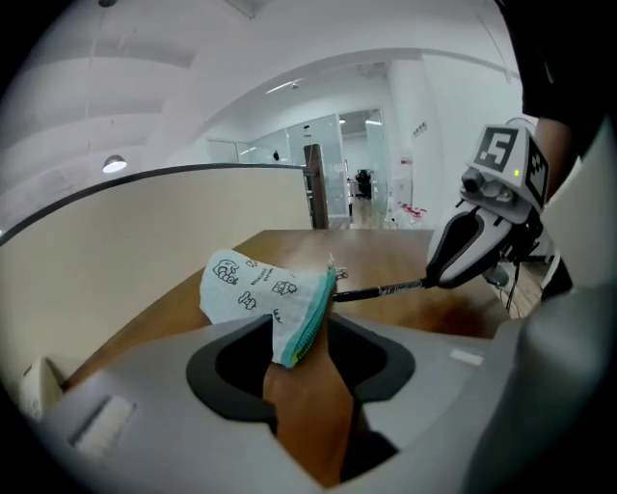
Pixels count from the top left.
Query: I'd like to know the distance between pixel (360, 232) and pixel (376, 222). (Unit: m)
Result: 2.725
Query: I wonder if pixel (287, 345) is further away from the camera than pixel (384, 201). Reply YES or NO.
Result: NO.
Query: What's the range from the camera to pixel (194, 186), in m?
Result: 0.309
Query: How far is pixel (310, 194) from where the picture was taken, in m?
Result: 1.324
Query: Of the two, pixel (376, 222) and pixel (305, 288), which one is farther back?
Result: pixel (376, 222)
